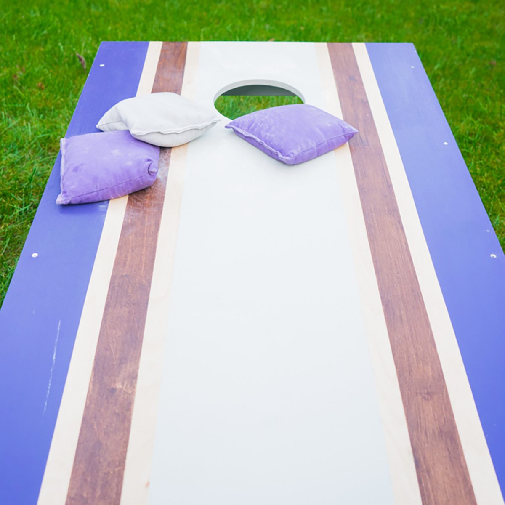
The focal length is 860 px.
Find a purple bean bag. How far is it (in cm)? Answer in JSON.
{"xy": [292, 131], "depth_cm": 119.0}
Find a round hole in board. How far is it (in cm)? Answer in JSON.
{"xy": [254, 96], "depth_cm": 172.2}
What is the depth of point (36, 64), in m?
1.738
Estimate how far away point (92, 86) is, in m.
1.329
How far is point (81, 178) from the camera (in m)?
1.132
